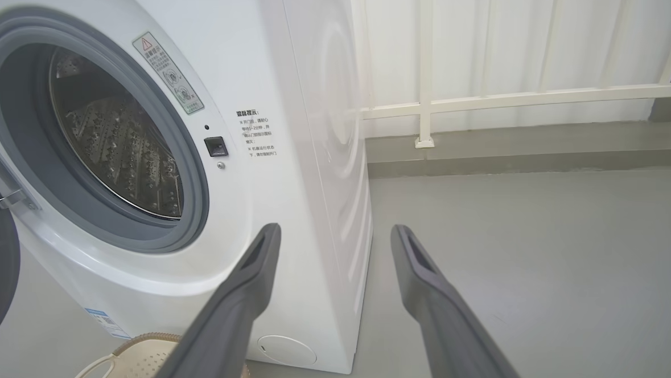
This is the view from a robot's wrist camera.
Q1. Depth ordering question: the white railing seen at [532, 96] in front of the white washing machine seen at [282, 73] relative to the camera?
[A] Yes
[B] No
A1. [B] No

